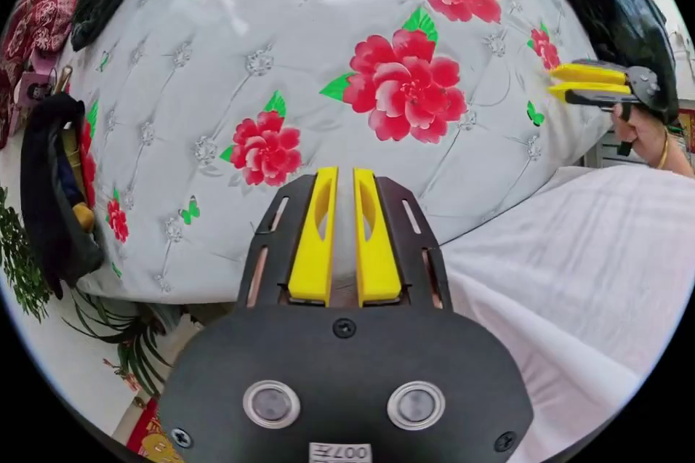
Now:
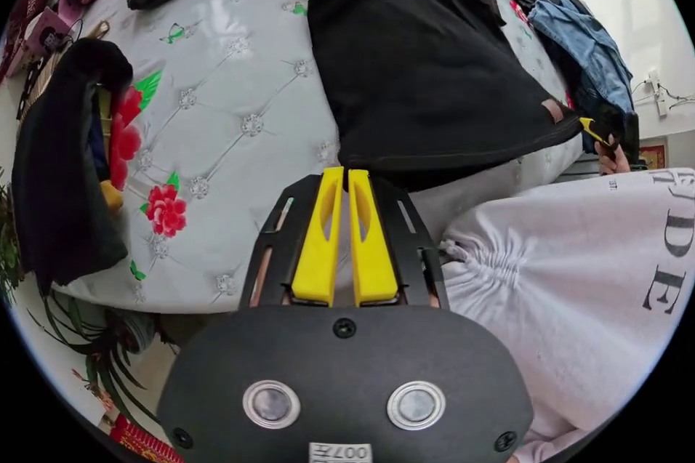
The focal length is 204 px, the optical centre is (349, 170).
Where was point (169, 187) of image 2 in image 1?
[114, 201]
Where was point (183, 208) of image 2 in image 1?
[124, 218]
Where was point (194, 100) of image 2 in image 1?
[114, 121]
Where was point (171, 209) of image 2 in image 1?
[119, 219]
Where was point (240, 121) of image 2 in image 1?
[140, 132]
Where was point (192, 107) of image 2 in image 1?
[114, 127]
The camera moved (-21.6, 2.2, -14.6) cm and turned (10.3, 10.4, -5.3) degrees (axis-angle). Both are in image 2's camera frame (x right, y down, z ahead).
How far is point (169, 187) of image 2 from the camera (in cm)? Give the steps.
In image 1: (114, 201)
Lens distortion: too large to triangulate
Estimated depth ≈ 29.2 cm
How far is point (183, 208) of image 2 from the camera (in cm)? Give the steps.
In image 1: (124, 218)
Lens distortion: too large to triangulate
Estimated depth ≈ 29.5 cm
